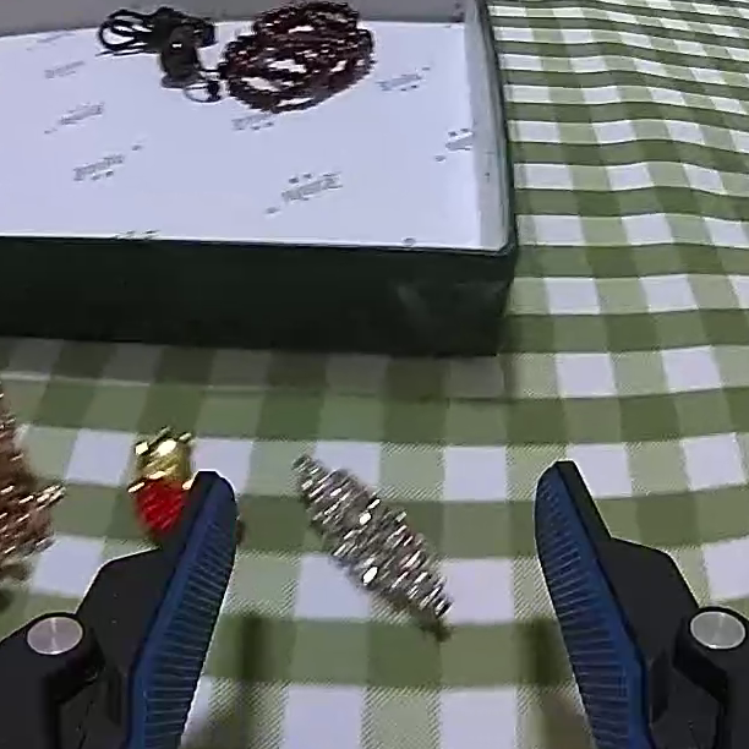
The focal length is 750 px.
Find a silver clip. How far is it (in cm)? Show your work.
Location: (370, 540)
Opposite edges: (343, 567), (402, 510)
Size in the image = sqrt((402 - 343)^2 + (567 - 510)^2) = 82 px
Real size: about 1.7 cm
Distance = focal length * real size / size in the image = 750 * 1.7 / 82 = 15.5 cm
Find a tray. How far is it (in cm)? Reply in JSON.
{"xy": [86, 279], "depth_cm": 17.3}
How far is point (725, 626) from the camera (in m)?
0.075
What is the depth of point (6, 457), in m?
0.149
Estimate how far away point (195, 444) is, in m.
0.170
